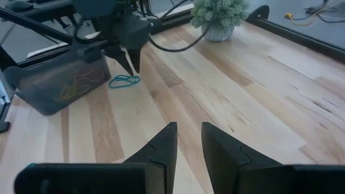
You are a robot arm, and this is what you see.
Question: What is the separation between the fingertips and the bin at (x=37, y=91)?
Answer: Right now, the bin at (x=37, y=91) is 363 mm from the gripper tips.

